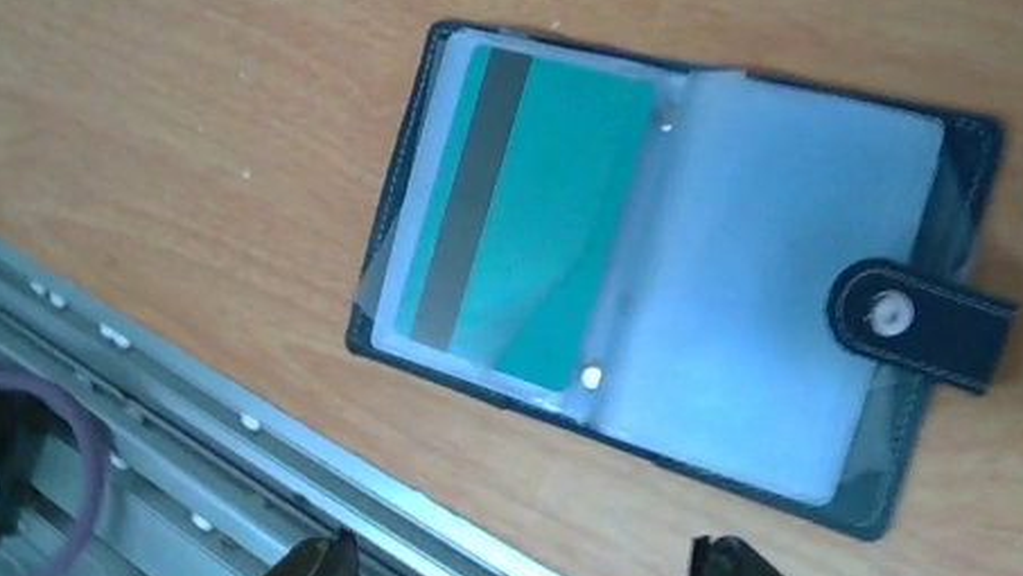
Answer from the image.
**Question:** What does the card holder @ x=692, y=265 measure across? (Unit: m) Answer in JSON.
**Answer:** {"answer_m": 0.100}

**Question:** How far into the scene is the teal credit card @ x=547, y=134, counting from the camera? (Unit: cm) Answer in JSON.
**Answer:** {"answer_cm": 24.1}

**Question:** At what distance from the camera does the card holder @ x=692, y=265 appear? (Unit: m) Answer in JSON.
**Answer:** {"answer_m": 0.224}

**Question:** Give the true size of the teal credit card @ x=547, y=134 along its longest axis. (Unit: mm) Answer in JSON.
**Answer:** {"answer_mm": 86}

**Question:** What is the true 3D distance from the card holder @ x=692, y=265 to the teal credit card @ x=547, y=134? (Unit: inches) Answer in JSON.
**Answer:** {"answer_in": 2.1}

